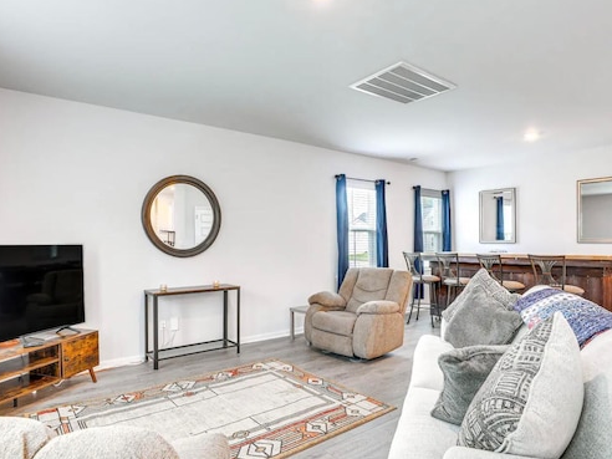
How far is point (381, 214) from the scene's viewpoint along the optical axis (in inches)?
236

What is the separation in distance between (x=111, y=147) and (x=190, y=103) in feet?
3.02

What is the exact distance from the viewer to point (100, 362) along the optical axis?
11.0 ft

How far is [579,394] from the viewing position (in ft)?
3.50

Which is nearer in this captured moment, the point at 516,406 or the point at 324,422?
the point at 516,406

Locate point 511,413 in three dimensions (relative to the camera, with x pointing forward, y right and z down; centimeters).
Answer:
(103, 56, 51)

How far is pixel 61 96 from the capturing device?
324cm

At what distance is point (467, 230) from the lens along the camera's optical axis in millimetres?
7195

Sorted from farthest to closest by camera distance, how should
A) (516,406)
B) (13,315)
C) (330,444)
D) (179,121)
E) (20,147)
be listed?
(179,121) > (20,147) > (13,315) > (330,444) > (516,406)

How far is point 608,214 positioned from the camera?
5.61 m

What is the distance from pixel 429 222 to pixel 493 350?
5.99 metres

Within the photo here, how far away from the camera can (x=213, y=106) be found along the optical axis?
11.9 ft

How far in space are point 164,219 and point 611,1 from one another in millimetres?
3796

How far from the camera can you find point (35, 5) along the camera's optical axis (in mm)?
2028

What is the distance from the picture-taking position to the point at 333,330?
12.6 feet

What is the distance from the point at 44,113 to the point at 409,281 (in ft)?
13.3

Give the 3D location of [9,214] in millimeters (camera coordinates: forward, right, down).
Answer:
(2985, -2589, -129)

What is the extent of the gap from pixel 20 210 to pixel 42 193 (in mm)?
238

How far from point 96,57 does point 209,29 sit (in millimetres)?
953

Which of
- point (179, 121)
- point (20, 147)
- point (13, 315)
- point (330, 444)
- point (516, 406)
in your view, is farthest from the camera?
point (179, 121)

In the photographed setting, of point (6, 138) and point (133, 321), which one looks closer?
point (6, 138)

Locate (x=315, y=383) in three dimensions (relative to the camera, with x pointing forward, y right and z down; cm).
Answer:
(307, 7, 132)

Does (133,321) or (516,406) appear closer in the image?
(516,406)
